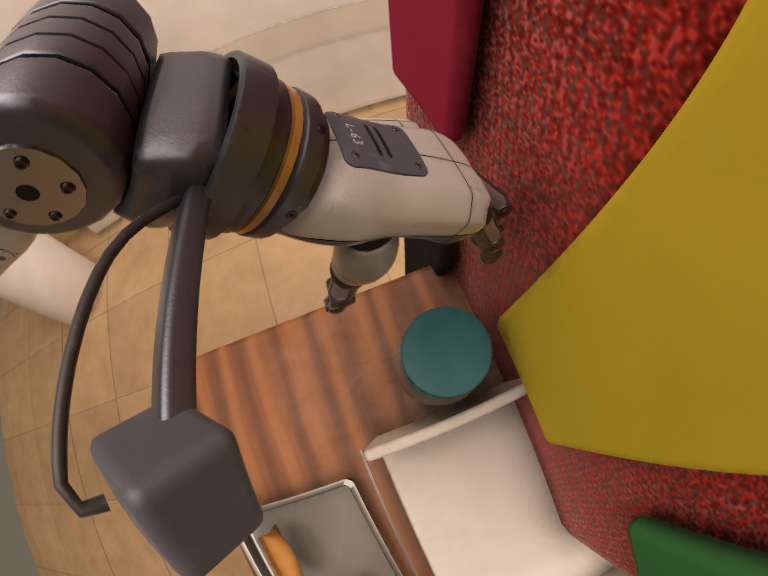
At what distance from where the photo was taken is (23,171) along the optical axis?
0.132ft

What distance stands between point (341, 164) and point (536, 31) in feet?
0.42

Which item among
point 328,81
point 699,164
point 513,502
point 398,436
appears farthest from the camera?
point 328,81

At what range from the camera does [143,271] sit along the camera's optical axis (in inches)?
52.49

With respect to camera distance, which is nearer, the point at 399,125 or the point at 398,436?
the point at 399,125

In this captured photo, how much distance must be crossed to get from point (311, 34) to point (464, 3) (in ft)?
4.31

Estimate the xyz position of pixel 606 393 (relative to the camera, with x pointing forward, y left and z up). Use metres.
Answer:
(0.149, -0.121, -0.057)

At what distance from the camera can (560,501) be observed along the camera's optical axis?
0.32 meters

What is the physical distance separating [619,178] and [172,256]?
0.562 ft

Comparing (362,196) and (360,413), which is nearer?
(362,196)

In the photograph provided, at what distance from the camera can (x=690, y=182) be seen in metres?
0.07

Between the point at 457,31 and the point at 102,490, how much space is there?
1945mm

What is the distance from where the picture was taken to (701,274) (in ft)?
0.24

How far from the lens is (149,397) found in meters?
1.13

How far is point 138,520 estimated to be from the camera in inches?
1.21

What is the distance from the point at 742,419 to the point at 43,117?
205mm

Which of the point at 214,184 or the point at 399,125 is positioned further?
the point at 399,125

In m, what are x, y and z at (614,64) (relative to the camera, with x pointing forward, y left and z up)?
(0.093, -0.094, 0.091)

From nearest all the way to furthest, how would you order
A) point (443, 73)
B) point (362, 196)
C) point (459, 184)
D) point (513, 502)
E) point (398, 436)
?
point (362, 196)
point (459, 184)
point (443, 73)
point (398, 436)
point (513, 502)

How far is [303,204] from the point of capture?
109mm

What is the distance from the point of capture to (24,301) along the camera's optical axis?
898 millimetres

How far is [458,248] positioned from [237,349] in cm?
33.2

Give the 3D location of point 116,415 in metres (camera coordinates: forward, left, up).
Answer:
(1.107, 1.209, -0.576)
